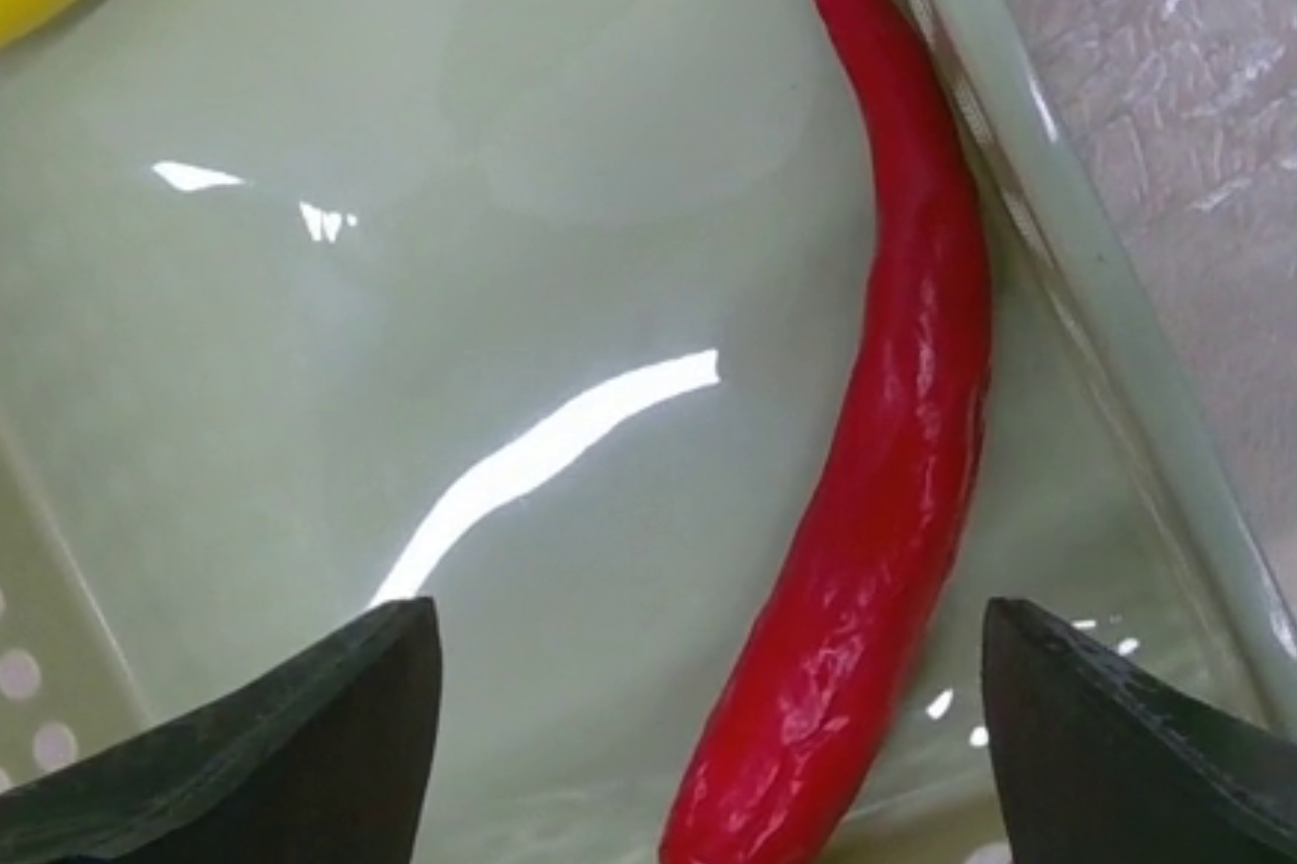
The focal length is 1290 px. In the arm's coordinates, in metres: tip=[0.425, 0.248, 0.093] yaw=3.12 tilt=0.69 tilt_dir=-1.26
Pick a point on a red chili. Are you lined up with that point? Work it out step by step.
Red chili: pixel (817, 681)
Where the gripper would land if lowered straight down: (791, 528)
Gap right in the picture ≈ 0.004 m
Gap up in the picture ≈ -0.022 m
Picture right, in the arm's axes = (cos(yaw), sin(yaw)) = (cos(3.12), sin(3.12)) = (-1.000, 0.022)
Picture up, in the arm's axes = (-sin(yaw), cos(yaw)) = (-0.022, -1.000)
Move = gap right × picture right + gap up × picture up = 0.004 × (-1.000, 0.022) + (-0.022) × (-0.022, -1.000) = (-0.004, 0.022) m
New position = tip + move = (0.425, 0.248) + (-0.004, 0.022) = (0.421, 0.270) m
Length of the move = √((-0.004)² + 0.022²) = 0.022 m
Lined up (within 0.02 m)? 0.022 ≥ 0.02, so no
